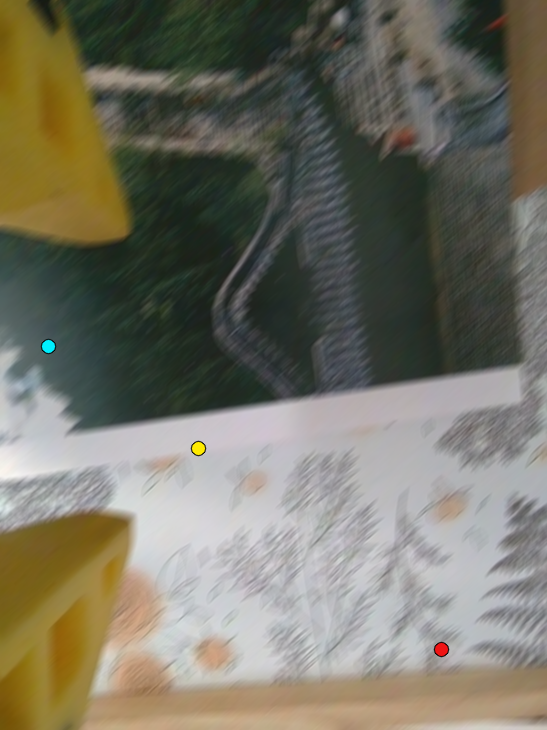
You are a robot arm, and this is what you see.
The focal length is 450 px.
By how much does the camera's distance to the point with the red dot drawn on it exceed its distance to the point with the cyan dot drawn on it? Compared with the point with the cyan dot drawn on it, the point with the red dot drawn on it is farther from the lens by 3.6 centimetres.
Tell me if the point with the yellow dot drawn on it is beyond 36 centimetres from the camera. No
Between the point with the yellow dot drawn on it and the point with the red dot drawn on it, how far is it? Measured point to point, the point with the red dot drawn on it and the point with the yellow dot drawn on it are 15.9 centimetres apart.
